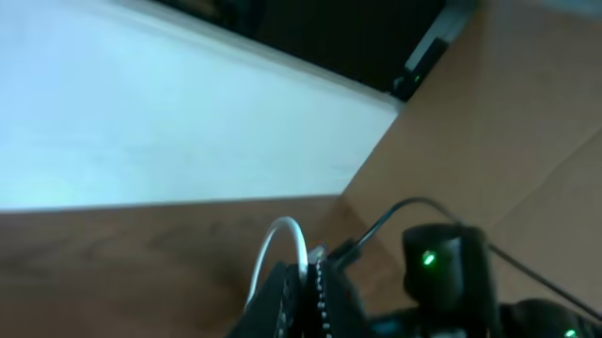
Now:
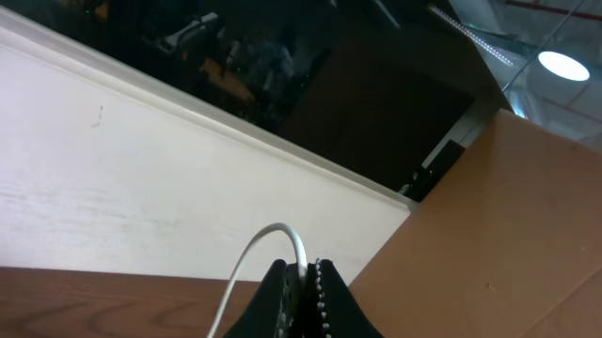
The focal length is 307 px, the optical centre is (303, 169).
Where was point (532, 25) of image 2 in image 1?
out of view
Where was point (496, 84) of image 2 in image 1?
out of view
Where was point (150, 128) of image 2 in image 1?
[93, 38]
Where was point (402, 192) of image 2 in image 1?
[389, 93]
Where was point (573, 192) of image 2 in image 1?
[565, 69]
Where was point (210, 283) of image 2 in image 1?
[203, 205]
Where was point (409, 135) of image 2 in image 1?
[393, 28]
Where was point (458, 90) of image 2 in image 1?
out of view
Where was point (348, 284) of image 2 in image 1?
[341, 192]
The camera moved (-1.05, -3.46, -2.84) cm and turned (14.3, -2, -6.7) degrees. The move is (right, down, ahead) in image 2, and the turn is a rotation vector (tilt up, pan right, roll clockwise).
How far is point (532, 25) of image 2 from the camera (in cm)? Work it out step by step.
Same point in image 1: out of view, so can't triangulate
Depth ≈ 256.8 cm
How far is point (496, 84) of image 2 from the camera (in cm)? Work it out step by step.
Same point in image 1: out of view, so can't triangulate
Depth ≈ 91.7 cm
